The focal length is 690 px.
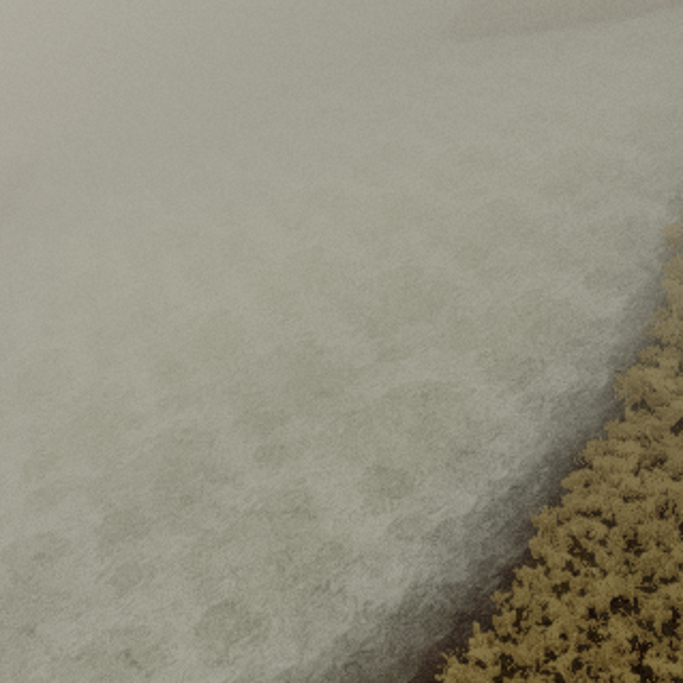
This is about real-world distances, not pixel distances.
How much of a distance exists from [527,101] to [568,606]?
31.3m

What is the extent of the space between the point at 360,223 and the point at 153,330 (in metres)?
10.1

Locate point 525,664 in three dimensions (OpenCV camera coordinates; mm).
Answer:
(3240, 5699, 11418)

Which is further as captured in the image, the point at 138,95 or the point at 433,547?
the point at 138,95

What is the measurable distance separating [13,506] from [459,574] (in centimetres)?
1335

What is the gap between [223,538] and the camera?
16.2 metres

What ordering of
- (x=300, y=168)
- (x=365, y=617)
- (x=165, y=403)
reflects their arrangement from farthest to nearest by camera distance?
(x=300, y=168), (x=165, y=403), (x=365, y=617)

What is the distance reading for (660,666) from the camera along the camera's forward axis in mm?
10642

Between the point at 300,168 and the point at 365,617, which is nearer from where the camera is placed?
the point at 365,617

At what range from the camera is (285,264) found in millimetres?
29183

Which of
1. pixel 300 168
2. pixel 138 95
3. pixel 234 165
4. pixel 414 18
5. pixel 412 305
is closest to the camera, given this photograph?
pixel 412 305

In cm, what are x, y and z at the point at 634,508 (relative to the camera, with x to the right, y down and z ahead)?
(577, 335, 1340)

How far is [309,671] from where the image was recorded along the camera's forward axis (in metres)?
12.4

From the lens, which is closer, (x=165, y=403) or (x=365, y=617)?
(x=365, y=617)

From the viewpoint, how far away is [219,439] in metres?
19.7
